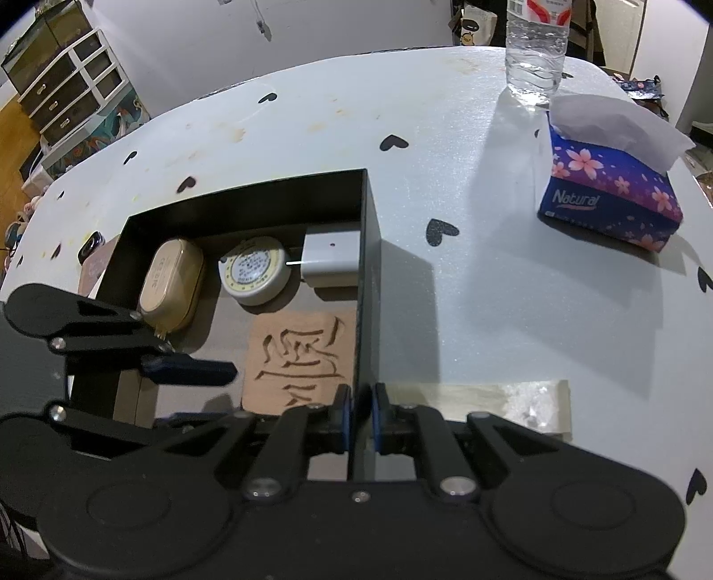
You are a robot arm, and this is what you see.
Measured from the camera, the blue floral tissue box is seventeen centimetres away.
Measured from the camera, the round tape measure is twenty-three centimetres away.
The round tape measure measures five centimetres across.
